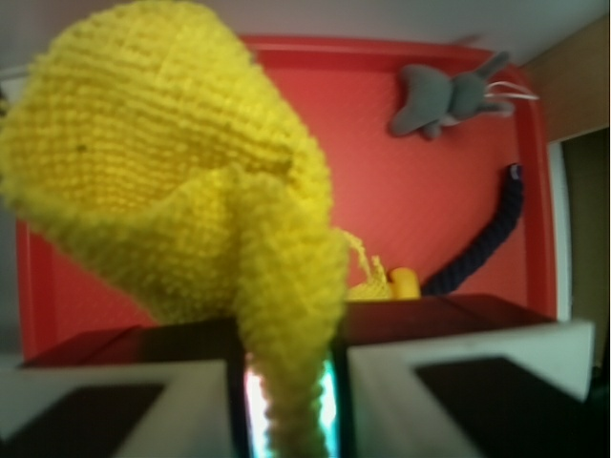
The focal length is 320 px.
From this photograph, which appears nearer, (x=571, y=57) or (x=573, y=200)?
(x=571, y=57)

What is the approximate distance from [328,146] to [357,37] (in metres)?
0.082

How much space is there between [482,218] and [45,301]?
0.334m

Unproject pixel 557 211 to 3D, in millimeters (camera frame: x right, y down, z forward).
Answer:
(241, -20, 267)

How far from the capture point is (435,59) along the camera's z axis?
23.2 cm

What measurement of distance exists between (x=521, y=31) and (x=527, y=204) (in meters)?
0.134

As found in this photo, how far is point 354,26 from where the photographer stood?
0.215 metres

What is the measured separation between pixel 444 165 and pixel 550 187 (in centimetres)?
9.3

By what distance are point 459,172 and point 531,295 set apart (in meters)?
0.120

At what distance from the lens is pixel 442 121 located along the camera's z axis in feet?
0.755

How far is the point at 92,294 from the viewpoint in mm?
215

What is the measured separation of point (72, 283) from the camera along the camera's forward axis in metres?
0.214

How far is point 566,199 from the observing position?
26.9cm

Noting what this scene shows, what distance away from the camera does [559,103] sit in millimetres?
228

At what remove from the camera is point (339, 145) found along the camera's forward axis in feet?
0.778

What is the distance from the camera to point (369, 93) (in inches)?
9.48

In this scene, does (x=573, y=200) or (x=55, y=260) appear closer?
(x=55, y=260)

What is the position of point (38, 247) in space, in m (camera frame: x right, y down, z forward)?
(-0.174, 0.010, 0.206)

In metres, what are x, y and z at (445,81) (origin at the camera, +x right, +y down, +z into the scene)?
(0.110, -0.107, 0.215)

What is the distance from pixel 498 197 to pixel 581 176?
9.0 centimetres
